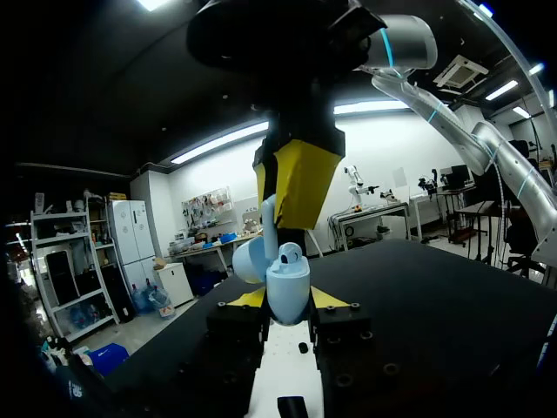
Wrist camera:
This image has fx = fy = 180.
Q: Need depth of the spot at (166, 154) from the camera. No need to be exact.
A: 299 cm.
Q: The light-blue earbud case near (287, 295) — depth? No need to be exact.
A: 8 cm.
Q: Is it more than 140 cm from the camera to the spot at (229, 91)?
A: Yes.
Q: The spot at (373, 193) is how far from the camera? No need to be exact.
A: 267 cm.
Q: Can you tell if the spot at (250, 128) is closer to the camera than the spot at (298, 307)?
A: No.
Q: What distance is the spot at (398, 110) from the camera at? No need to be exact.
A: 274 cm.
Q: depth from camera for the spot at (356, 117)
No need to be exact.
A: 288 cm.
